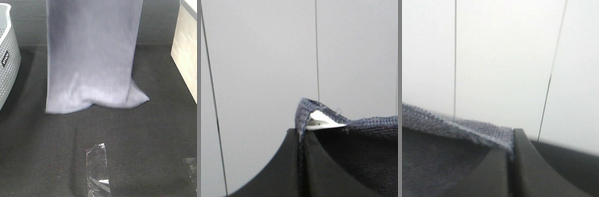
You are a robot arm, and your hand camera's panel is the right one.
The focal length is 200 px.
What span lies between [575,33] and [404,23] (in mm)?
764

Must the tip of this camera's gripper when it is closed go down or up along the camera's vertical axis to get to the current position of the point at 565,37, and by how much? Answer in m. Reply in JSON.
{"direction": "up", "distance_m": 0.265}

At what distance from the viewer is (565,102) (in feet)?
2.874

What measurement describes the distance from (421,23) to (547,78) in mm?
618

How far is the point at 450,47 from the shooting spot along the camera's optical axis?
0.946 metres

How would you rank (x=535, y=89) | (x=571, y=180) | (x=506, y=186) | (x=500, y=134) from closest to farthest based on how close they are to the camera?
(x=506, y=186)
(x=500, y=134)
(x=571, y=180)
(x=535, y=89)

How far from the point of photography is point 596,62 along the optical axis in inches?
30.74

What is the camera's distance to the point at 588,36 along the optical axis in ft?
2.483

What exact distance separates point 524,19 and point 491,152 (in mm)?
792

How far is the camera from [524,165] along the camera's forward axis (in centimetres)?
8.0

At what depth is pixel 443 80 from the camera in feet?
3.360

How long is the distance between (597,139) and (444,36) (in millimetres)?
821

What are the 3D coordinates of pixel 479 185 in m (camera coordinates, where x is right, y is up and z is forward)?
(-0.006, -0.027, 0.067)

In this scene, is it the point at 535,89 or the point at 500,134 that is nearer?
the point at 500,134

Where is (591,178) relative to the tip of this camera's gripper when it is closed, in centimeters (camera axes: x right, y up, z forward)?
(29.3, -23.6, 55.9)

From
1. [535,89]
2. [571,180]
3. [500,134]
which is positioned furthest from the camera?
[535,89]

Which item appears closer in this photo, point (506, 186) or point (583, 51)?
point (506, 186)

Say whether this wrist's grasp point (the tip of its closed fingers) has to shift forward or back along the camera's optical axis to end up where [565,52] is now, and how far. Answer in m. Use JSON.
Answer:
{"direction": "forward", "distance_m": 0.680}

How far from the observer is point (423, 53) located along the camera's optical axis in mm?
1002

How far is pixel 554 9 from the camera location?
0.758m

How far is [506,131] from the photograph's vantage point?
11.2 centimetres

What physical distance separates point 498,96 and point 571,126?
350 millimetres

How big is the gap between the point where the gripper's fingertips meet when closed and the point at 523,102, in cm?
81.5

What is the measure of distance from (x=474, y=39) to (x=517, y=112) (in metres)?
0.378

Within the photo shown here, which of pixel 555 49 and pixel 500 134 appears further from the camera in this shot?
pixel 555 49

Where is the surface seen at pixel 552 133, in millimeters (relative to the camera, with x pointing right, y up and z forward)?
(240, -162, 947)

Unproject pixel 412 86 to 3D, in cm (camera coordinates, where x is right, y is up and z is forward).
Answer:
(-45.7, 6.4, 109.5)
